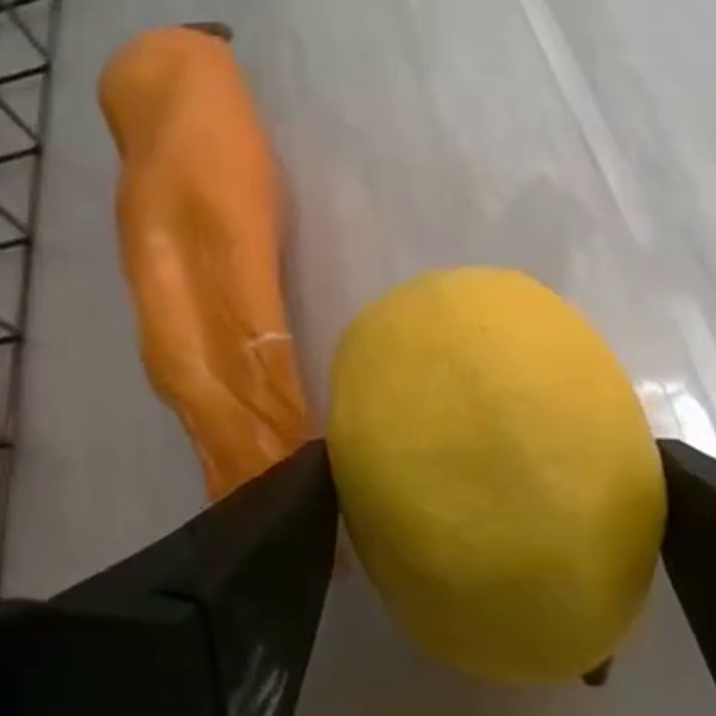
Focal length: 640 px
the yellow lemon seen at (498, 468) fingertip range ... 1.0 inches
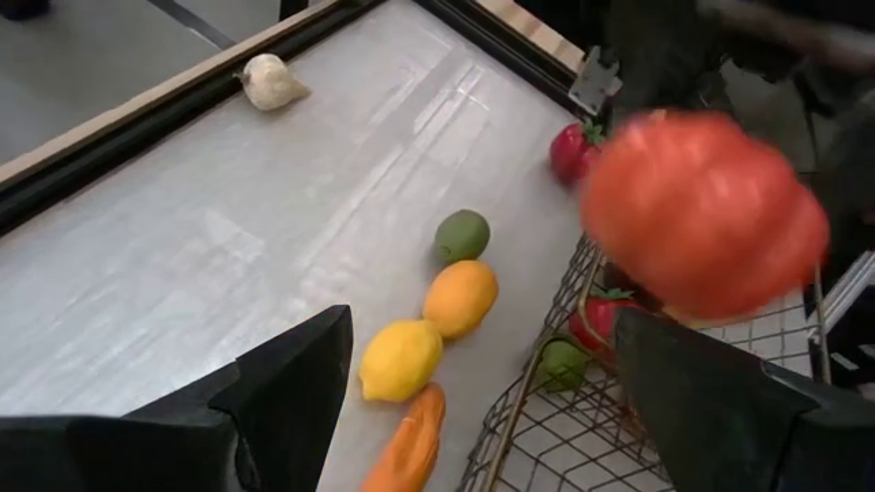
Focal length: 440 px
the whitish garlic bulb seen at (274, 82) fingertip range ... 15.1 inches
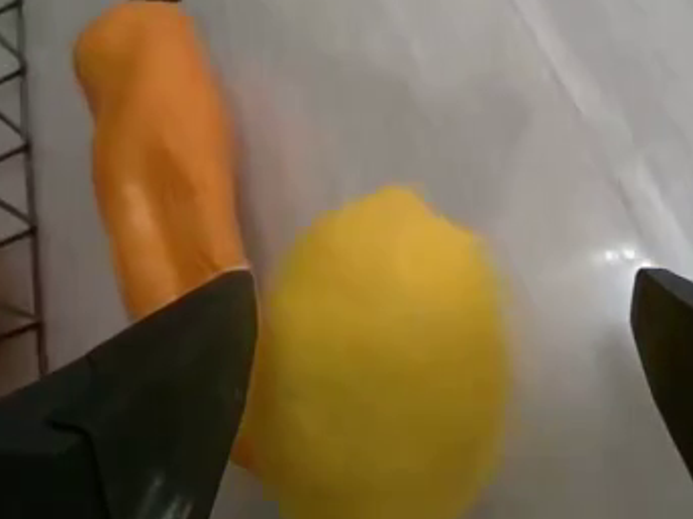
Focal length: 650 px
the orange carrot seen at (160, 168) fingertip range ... 3.1 inches
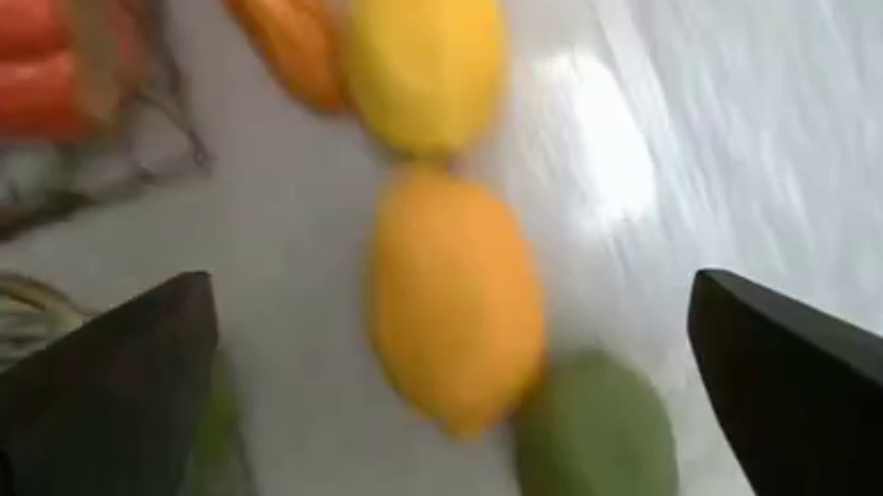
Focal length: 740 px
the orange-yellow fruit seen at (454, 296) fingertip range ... 3.9 inches
